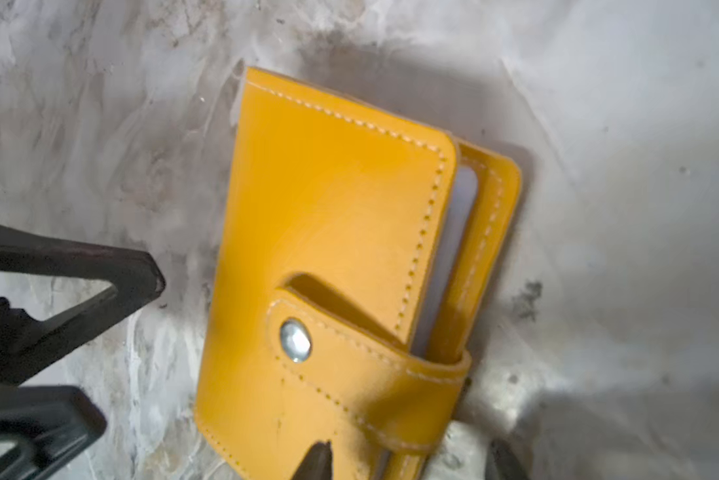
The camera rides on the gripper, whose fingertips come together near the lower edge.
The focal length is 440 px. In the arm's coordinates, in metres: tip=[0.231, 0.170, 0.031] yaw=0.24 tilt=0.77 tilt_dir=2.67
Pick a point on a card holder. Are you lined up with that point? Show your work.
Card holder: at (341, 173)
Spot straight below the gripper: (409, 461)
Offset right in the image ≈ -0.011 m
Offset up in the image ≈ 0.058 m
Image right, in the arm's axes = (cos(yaw), sin(yaw)) = (cos(0.24), sin(0.24)) = (0.971, 0.238)
Image up, in the arm's axes = (-sin(yaw), cos(yaw)) = (-0.238, 0.971)
Move = offset right · image right + offset up · image up = -0.011 · (0.971, 0.238) + 0.058 · (-0.238, 0.971) = (-0.024, 0.054) m
New position = tip + move = (0.231, 0.170) + (-0.024, 0.054) = (0.207, 0.224) m
Distance to move = √((-0.024)² + 0.054²) = 0.059 m
Lined up (within 0.02 m)? 0.059 ≥ 0.02, so no
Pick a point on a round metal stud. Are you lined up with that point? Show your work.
Round metal stud: at (293, 334)
Spot straight below the gripper: (409, 461)
Offset right in the image ≈ -0.025 m
Offset up in the image ≈ 0.025 m
Image right, in the arm's axes = (cos(yaw), sin(yaw)) = (cos(0.24), sin(0.24)) = (0.971, 0.238)
Image up, in the arm's axes = (-sin(yaw), cos(yaw)) = (-0.238, 0.971)
Move = offset right · image right + offset up · image up = -0.025 · (0.971, 0.238) + 0.025 · (-0.238, 0.971) = (-0.030, 0.018) m
New position = tip + move = (0.231, 0.170) + (-0.030, 0.018) = (0.201, 0.188) m
Distance to move = √((-0.030)² + 0.018²) = 0.035 m
Lined up (within 0.02 m)? 0.035 ≥ 0.02, so no
